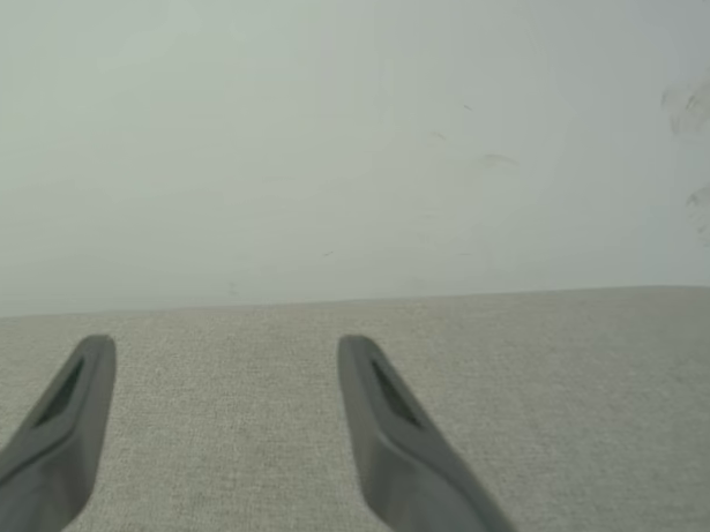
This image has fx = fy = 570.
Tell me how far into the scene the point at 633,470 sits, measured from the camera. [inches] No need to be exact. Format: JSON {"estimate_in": 11}
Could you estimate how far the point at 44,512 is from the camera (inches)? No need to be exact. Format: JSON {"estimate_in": 3}
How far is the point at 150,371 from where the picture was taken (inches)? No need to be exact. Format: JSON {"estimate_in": 14}
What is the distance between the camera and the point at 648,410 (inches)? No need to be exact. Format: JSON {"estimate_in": 13}
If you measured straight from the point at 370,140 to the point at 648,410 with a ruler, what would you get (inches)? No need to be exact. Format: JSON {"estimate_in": 14}
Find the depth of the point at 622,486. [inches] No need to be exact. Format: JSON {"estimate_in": 11}
